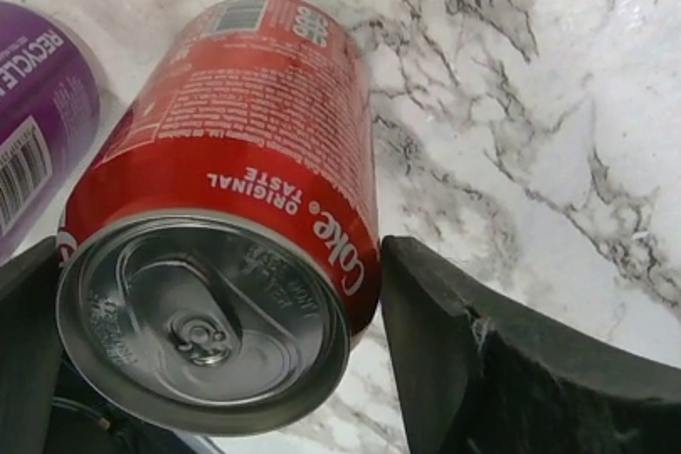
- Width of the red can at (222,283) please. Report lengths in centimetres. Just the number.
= 6.1
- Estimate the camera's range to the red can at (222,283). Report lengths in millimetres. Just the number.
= 120
